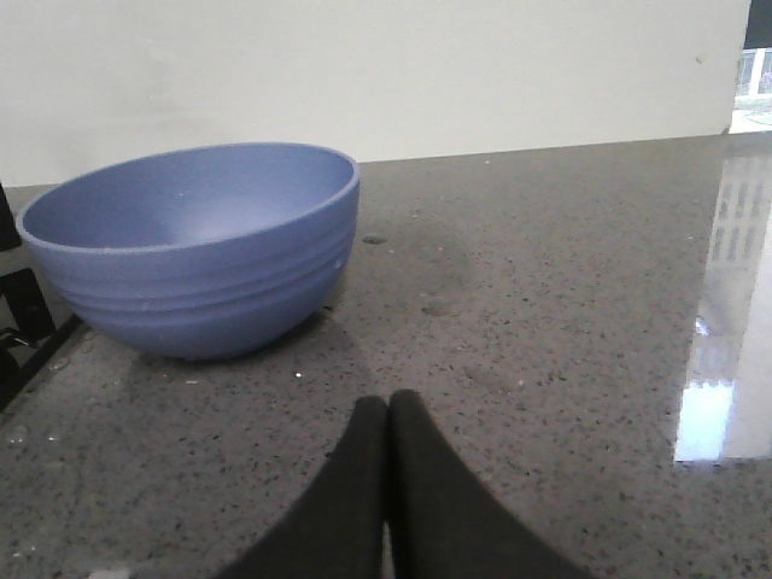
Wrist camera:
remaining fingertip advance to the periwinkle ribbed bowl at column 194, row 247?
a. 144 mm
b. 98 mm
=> b
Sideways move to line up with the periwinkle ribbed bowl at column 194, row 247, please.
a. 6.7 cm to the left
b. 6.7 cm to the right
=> a
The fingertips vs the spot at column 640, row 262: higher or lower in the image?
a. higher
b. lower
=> b
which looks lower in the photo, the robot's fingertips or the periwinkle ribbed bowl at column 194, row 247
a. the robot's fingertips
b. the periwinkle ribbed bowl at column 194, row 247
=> a
